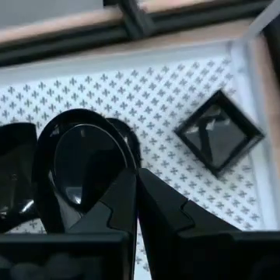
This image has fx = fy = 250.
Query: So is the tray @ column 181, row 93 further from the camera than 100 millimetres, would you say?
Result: yes
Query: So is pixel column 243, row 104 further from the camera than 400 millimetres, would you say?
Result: no
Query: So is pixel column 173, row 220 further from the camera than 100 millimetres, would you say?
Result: no
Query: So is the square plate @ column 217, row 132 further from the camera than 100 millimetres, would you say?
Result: yes
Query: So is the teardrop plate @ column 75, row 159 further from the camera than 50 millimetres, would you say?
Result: yes
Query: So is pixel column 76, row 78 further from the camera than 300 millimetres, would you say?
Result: no
